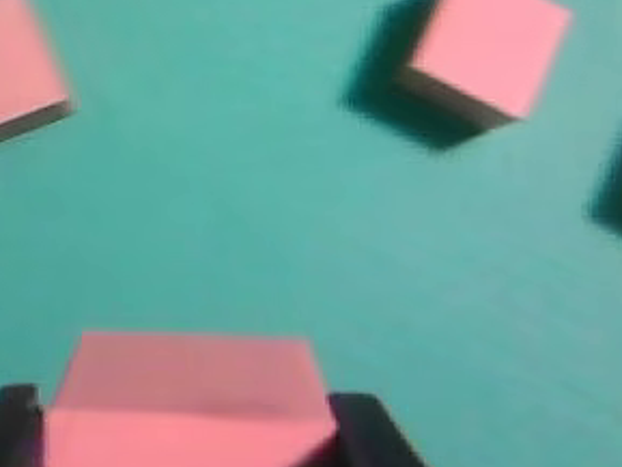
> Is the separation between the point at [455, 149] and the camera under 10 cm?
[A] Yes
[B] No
[B] No
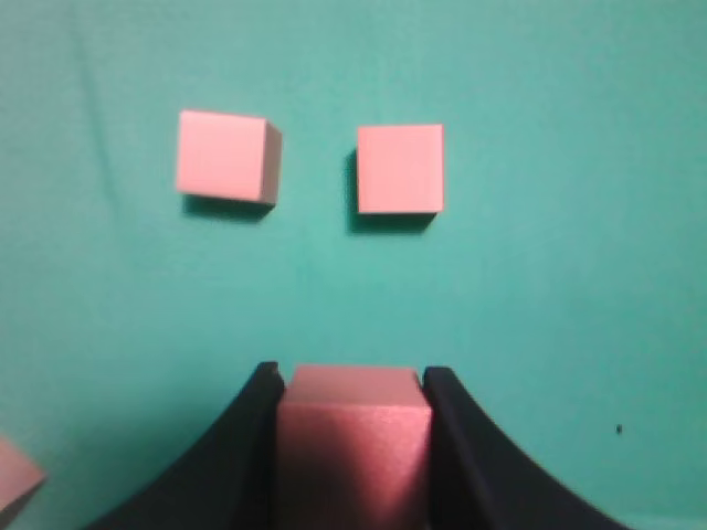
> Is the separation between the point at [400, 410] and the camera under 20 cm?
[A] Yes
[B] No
[A] Yes
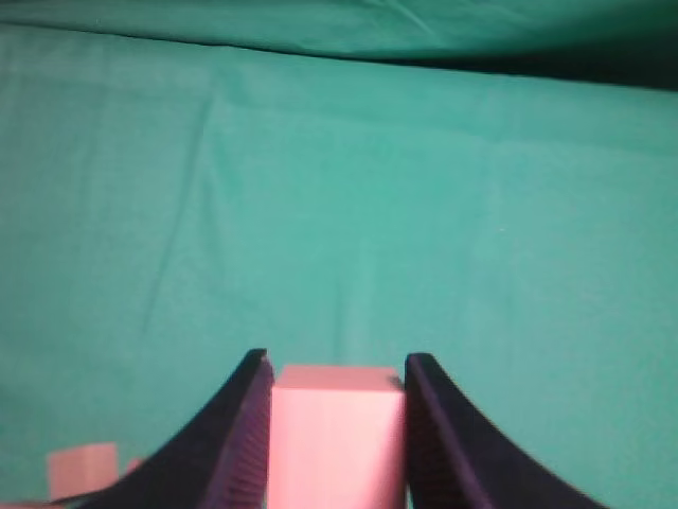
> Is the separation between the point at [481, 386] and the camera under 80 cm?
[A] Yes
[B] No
[A] Yes
